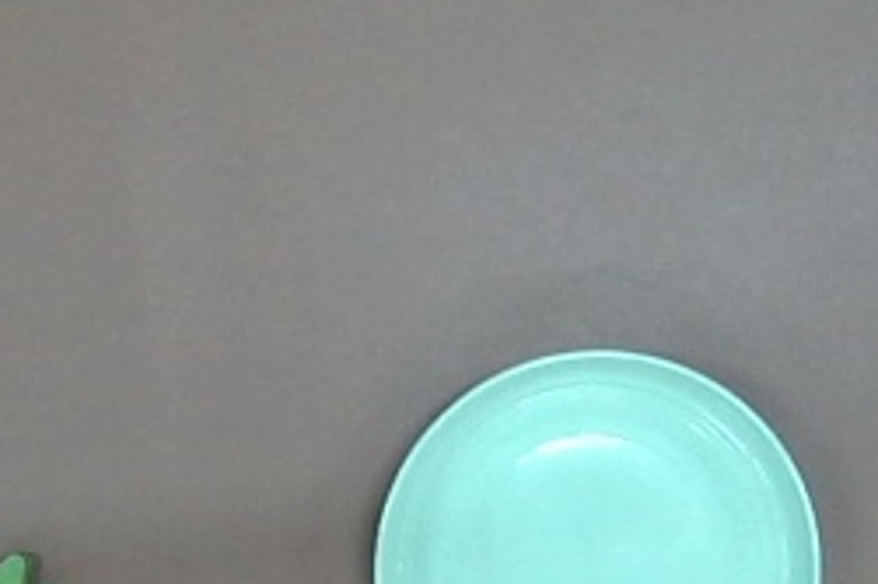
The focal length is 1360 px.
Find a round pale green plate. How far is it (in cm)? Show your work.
Position in the image: (603, 557)
Edges: (376, 571), (820, 571)
Apparent span = 820 - 376 = 444 px
Real span ~ 19.8 cm
Distance from the camera = focal length * real span / apparent span = 1360 * 19.8 / 444 = 60.6 cm
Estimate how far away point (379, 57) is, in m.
0.612
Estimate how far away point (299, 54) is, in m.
0.613
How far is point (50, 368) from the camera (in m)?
0.627
